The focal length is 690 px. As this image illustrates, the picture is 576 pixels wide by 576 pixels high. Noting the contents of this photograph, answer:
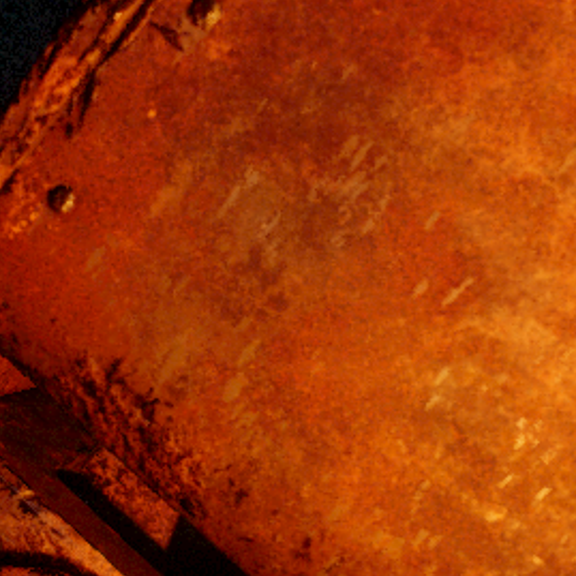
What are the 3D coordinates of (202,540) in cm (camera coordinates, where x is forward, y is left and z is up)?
(127, 17, -49)

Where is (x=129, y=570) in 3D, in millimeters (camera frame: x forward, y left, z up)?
(918, 226, -402)

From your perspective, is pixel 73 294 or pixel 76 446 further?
pixel 76 446

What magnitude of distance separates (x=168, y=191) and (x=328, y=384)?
234 millimetres

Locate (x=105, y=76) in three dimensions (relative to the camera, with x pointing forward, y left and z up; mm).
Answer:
(654, 174, 196)

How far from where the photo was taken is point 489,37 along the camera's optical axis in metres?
0.63

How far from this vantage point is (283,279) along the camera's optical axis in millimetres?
636

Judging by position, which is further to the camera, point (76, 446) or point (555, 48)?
point (76, 446)

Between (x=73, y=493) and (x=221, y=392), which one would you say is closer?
(x=221, y=392)

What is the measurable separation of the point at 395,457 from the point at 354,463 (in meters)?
0.04

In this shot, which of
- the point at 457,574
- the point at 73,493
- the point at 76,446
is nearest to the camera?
the point at 457,574

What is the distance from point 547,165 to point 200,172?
0.99 feet

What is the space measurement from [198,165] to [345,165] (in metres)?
0.14

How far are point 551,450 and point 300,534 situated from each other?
24 centimetres

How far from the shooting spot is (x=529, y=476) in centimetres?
62

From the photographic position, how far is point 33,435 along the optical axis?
3.44 ft

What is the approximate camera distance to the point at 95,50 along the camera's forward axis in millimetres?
657

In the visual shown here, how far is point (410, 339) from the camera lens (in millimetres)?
627

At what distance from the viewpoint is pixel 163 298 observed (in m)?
0.64

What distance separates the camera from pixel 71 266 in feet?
2.14

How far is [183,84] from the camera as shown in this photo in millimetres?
648

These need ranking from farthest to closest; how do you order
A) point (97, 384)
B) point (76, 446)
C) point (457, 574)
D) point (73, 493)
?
point (76, 446)
point (73, 493)
point (97, 384)
point (457, 574)

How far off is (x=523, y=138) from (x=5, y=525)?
31.9 inches
